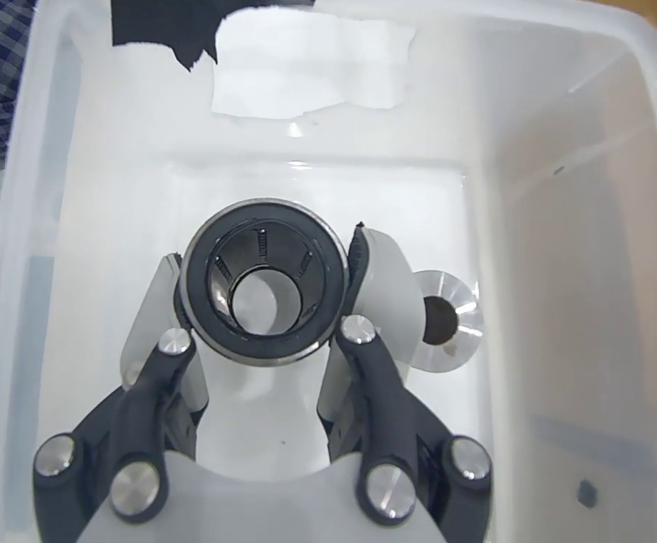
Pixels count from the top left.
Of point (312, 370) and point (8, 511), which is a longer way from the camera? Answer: Point (312, 370).
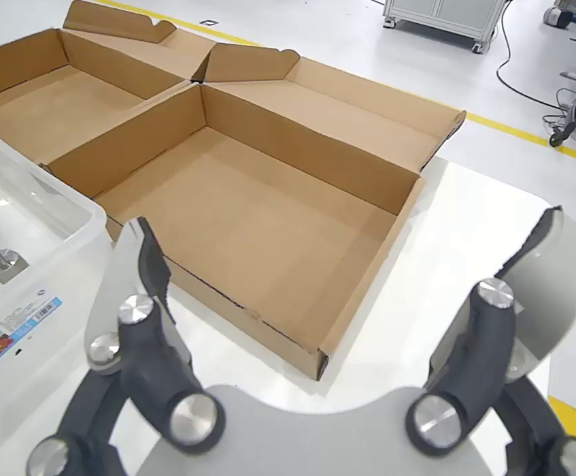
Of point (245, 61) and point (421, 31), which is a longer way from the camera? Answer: Point (421, 31).
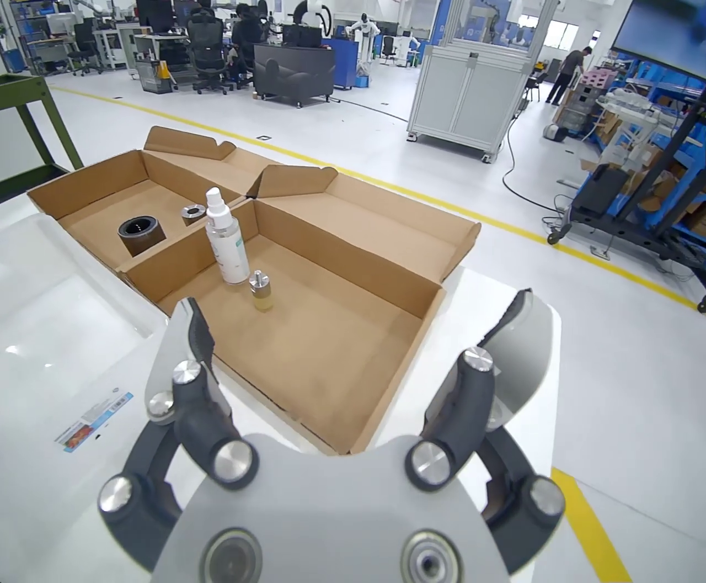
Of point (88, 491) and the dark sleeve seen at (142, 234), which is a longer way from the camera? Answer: The dark sleeve seen at (142, 234).
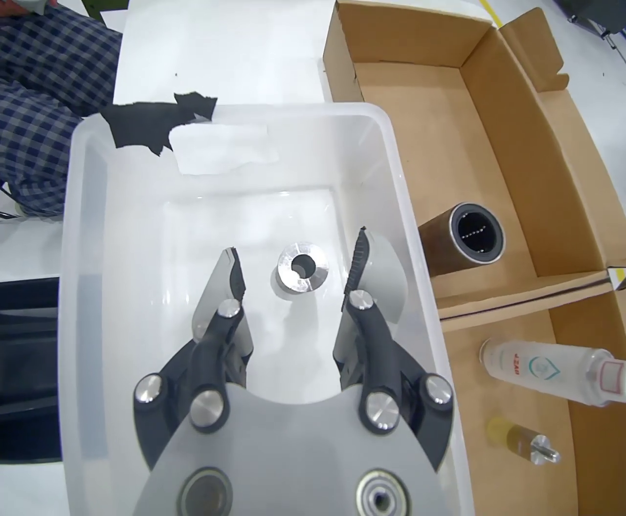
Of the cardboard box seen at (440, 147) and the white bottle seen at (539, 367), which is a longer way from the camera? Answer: The cardboard box.
